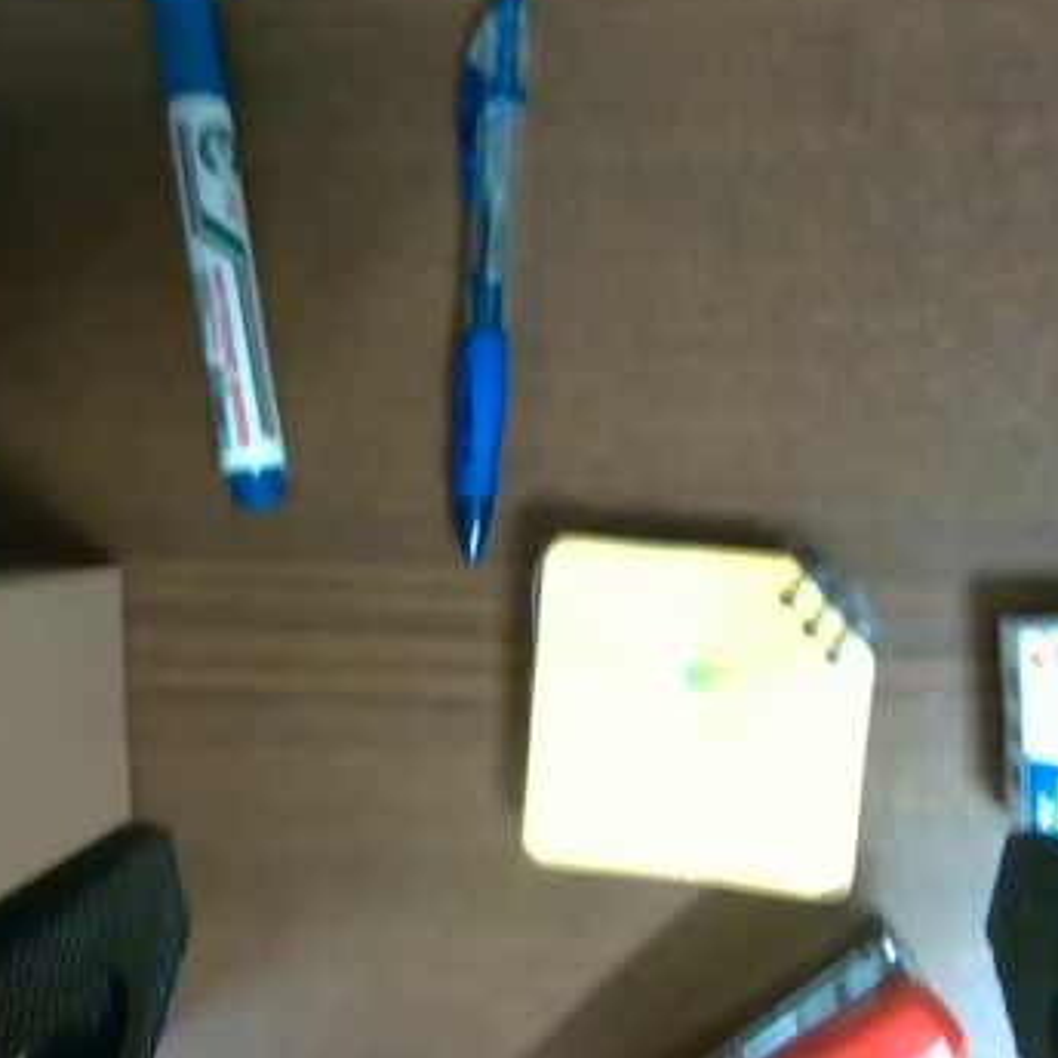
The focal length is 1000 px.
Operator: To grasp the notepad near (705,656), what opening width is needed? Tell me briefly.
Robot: The notepad near (705,656): about 8 cm.
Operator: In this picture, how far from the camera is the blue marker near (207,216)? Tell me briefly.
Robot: 24 cm, roughly.
